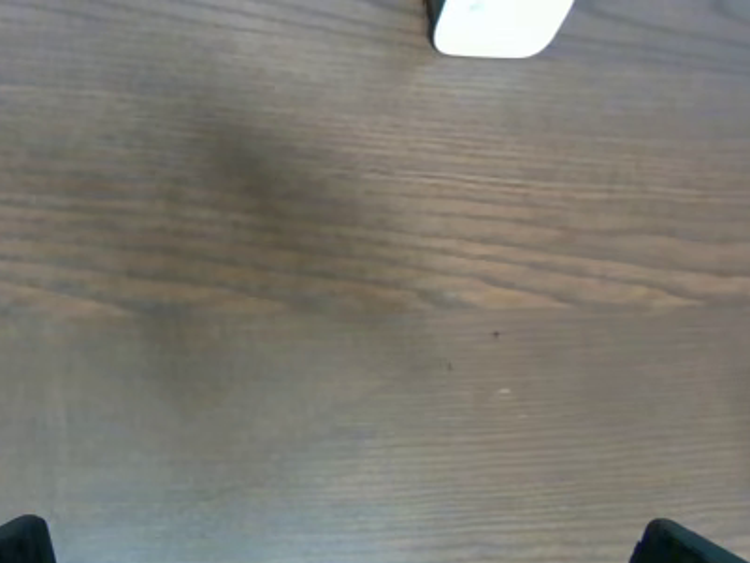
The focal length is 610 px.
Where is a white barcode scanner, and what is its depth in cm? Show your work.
Pixel: (511, 38)
Edges: (434, 28), (558, 28)
Apparent span = 558 - 434 = 124 px
True span ≈ 8.7 cm
Depth = focal length · true span / apparent span = 610 · 8.7 / 124 = 42.8 cm
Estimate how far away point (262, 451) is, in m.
0.33
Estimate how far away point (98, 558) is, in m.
0.30
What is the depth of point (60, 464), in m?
0.31
